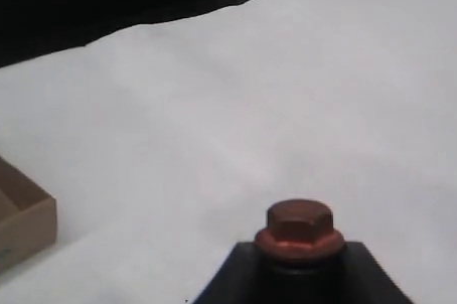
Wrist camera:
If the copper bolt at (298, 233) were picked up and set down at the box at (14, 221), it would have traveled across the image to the left.
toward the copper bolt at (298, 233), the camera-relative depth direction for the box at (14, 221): closer
